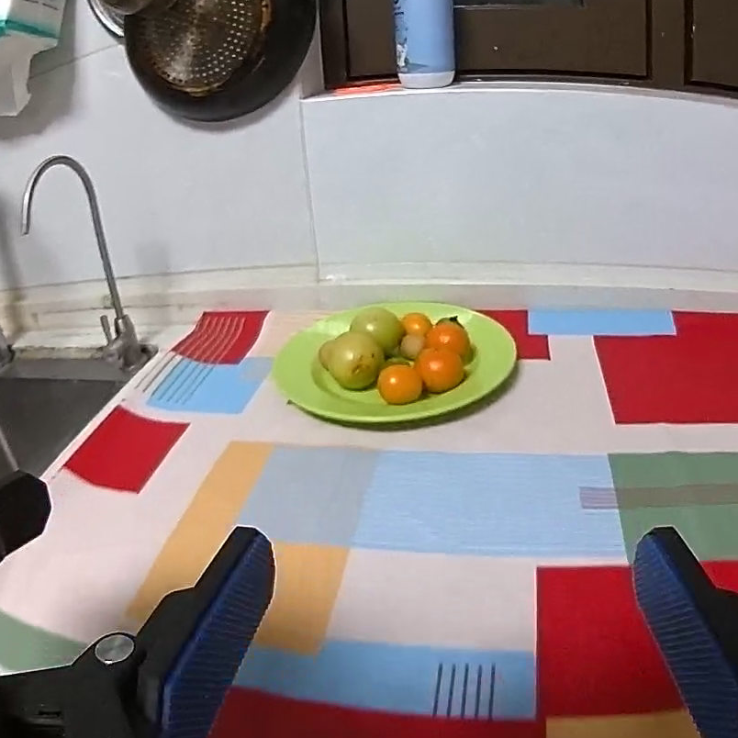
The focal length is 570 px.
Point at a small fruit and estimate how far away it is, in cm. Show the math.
Pixel: (355, 360)
Edge pixels: (341, 386), (367, 335)
Size in pixels = sqrt((367 - 341)^2 + (386 - 335)^2) = 57 px
True size: about 4.8 cm
Depth = focal length * true size / size in pixels = 570 * 4.8 / 57 = 48.0 cm
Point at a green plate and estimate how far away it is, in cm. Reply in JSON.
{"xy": [299, 372], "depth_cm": 50.0}
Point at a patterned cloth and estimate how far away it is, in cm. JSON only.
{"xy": [452, 737], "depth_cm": 22.5}
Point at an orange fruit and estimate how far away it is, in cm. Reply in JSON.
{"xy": [442, 368], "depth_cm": 46.6}
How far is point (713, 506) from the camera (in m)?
0.351
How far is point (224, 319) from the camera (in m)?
0.615
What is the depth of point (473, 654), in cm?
26.8
